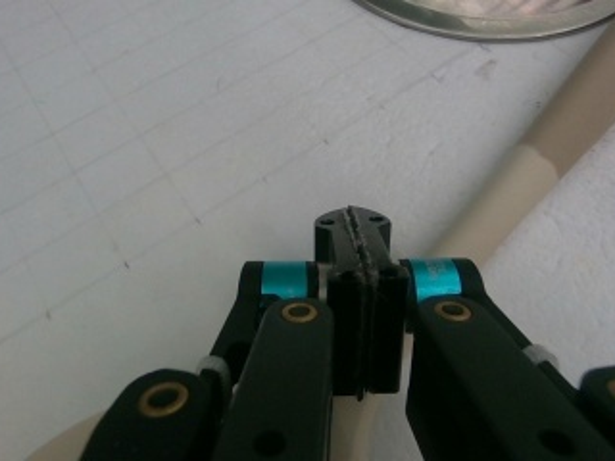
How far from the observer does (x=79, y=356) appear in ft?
0.35

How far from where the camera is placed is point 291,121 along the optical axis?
138 mm

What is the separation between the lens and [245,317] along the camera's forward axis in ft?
0.25

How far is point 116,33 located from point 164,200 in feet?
0.26

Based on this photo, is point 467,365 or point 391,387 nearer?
point 467,365

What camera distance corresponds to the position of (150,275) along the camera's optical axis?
0.12 m

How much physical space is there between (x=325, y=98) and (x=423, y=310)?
3.73 inches

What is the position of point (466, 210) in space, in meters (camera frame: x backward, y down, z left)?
(-0.121, -0.006, -0.046)

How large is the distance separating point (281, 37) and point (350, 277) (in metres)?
0.12

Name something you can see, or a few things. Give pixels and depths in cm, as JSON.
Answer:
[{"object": "spatula handle", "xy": [573, 106], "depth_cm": 13.3}]

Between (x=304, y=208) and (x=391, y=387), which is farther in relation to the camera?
(x=304, y=208)

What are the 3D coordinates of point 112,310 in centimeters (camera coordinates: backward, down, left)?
(-11.3, 2.2, 5.3)

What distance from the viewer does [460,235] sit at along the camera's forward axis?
0.12 meters

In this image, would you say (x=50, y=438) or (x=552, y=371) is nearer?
(x=552, y=371)

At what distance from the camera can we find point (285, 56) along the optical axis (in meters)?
0.15

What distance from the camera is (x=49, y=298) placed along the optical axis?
0.12 meters

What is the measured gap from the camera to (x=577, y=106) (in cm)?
13.2

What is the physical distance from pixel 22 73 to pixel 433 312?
16.7 centimetres
